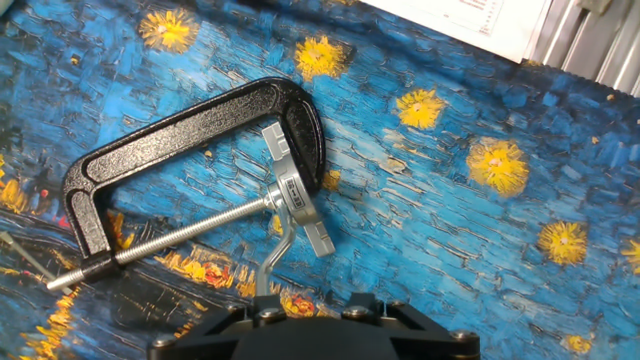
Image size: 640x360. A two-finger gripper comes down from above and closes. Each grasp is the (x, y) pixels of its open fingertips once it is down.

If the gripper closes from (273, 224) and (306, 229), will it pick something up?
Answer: Yes

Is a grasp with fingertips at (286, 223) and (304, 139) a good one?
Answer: No

